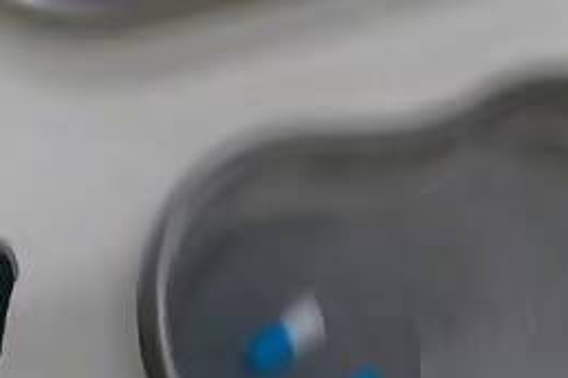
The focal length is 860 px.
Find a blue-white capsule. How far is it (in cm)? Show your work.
Position in the image: (300, 330)
Opposite edges: (247, 371), (320, 313)
Size in the image = sqrt((320 - 247)^2 + (371 - 313)^2) = 93 px
True size: about 2.4 cm
Distance = focal length * true size / size in the image = 860 * 2.4 / 93 = 22.2 cm
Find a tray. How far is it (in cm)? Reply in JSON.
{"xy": [452, 242], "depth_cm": 23.4}
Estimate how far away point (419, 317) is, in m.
0.22
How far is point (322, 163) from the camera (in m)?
0.22
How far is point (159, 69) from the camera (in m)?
0.23
